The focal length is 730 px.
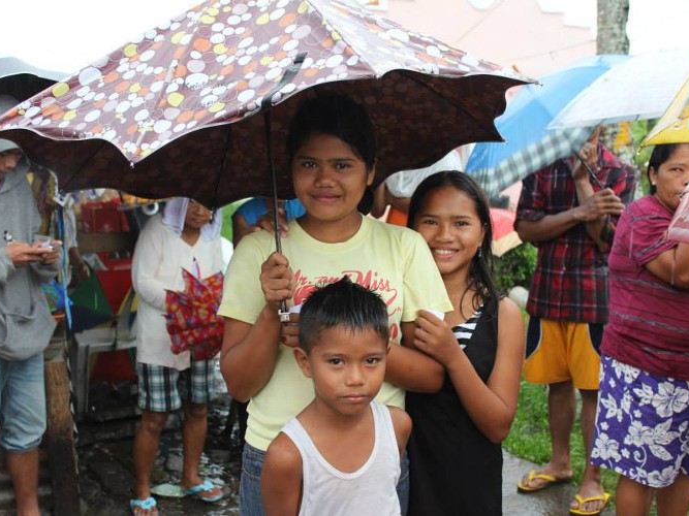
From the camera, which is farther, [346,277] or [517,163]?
[517,163]

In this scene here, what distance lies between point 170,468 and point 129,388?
129 cm

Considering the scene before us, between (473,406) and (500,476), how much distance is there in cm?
39

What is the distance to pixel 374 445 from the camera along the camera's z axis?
2.04 meters

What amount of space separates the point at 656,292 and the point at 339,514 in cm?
189

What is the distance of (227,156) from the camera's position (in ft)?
8.43

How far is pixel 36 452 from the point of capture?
3753mm

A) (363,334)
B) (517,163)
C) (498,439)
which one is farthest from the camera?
(517,163)

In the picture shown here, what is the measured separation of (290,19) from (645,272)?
209 centimetres

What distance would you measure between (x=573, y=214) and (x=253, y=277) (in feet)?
8.12

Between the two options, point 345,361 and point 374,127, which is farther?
point 374,127

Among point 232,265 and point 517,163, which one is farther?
point 517,163

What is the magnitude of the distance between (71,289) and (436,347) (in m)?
3.46

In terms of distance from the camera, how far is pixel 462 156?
4.85m

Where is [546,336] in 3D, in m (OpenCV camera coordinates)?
(1.18, 0.46, 4.27)

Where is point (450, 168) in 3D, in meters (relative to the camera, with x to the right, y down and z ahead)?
(0.52, -0.44, 3.57)

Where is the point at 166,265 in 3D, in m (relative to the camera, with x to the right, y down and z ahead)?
(-1.05, 0.05, 4.30)

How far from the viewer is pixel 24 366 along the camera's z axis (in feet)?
12.0

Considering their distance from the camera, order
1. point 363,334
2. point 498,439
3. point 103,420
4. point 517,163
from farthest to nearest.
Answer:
point 103,420 → point 517,163 → point 498,439 → point 363,334

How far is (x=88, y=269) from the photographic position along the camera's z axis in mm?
4946

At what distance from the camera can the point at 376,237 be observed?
224 centimetres

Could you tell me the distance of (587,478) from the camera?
403 cm

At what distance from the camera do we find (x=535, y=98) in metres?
4.06
